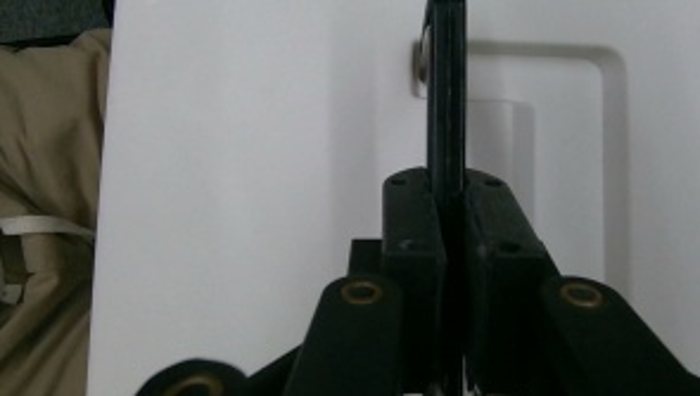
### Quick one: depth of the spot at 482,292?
It's about 7.6 centimeters away.

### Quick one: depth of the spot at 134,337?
It's about 17.4 centimeters away.

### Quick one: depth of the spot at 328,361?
It's about 6.0 centimeters away.

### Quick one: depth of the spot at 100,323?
It's about 17.5 centimeters away.

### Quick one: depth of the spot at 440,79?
It's about 9.3 centimeters away.

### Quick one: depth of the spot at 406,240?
It's about 8.0 centimeters away.

